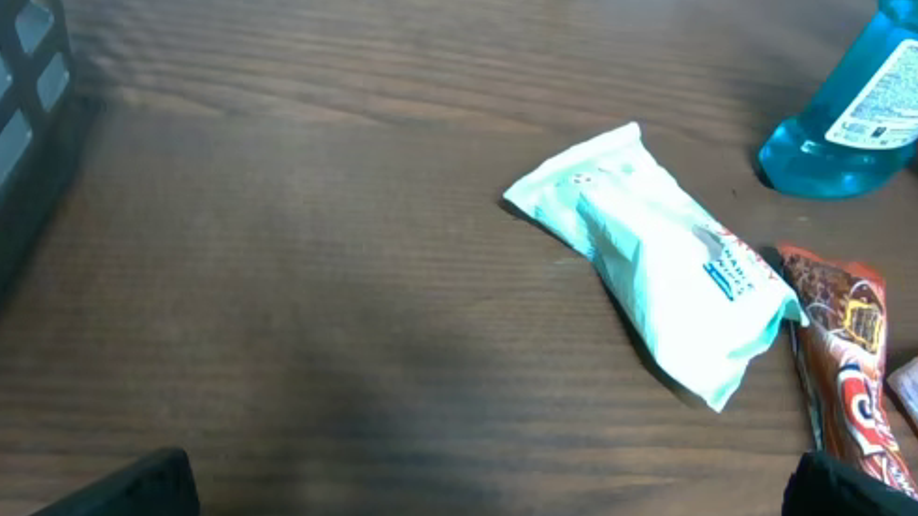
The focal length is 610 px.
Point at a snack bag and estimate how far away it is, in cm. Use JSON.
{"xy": [842, 288], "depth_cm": 25.3}
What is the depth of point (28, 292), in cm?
20.9
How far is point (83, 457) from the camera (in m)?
0.183
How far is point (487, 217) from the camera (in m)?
0.272
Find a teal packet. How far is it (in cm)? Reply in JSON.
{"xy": [703, 296], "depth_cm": 22.9}
